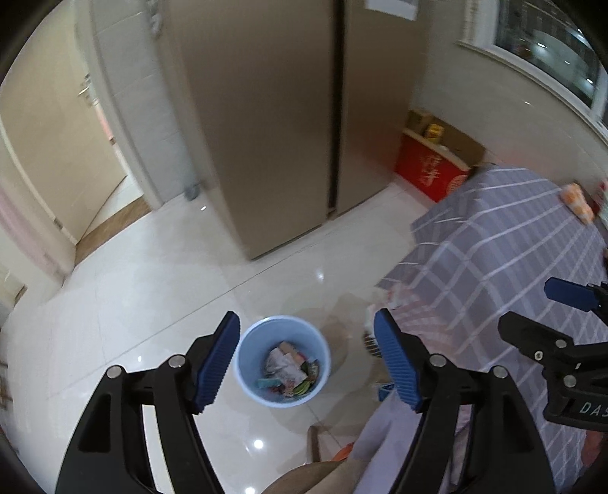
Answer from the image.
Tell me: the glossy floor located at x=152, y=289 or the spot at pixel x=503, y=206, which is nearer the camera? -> the spot at pixel x=503, y=206
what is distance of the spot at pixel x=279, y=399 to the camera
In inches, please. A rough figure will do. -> 25 inches
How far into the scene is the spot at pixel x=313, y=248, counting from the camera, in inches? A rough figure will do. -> 41 inches
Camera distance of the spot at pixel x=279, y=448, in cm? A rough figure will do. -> 59 centimeters
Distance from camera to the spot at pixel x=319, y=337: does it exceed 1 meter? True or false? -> false
